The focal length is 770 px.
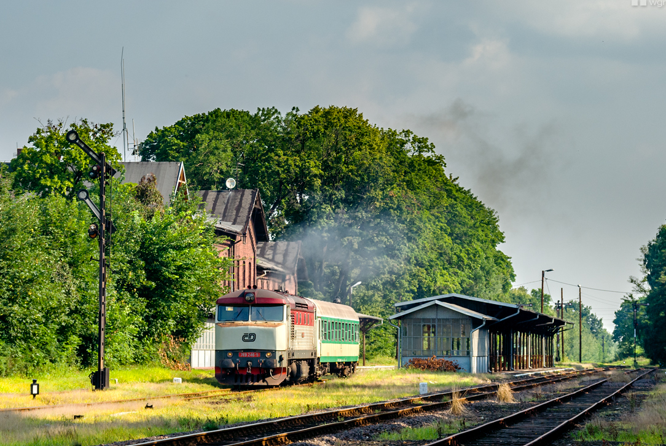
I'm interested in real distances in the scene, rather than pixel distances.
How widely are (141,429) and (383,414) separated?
211 inches

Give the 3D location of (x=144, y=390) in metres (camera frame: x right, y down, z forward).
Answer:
(-5.91, 5.26, 24.28)

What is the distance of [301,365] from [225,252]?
2071 centimetres

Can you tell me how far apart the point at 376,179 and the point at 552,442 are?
42.7 metres

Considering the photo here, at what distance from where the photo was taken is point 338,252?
5589cm

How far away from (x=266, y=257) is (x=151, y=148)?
1404 centimetres

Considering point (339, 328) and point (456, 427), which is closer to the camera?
point (456, 427)

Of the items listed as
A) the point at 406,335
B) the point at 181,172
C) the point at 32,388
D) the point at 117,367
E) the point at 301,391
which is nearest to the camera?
the point at 32,388

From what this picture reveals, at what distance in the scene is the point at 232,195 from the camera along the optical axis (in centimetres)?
5252

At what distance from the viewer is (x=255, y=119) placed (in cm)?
6472

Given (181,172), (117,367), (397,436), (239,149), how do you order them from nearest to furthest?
(397,436) < (117,367) < (181,172) < (239,149)

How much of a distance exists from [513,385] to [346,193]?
1065 inches

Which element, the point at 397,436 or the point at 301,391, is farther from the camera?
the point at 301,391

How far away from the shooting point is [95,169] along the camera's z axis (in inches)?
1023

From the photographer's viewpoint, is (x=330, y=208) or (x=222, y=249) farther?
(x=330, y=208)

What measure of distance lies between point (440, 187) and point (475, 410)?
158 feet

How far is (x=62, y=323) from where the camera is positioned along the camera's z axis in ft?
94.0

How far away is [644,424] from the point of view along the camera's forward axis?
52.7 feet

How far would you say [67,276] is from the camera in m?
29.5

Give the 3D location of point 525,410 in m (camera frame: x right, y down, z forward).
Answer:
(4.83, 4.69, 19.24)

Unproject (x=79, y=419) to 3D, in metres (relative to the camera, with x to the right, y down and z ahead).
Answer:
(-5.30, 4.11, 16.20)

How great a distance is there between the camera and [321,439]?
13.3 m

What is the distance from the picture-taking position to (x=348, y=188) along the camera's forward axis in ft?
185
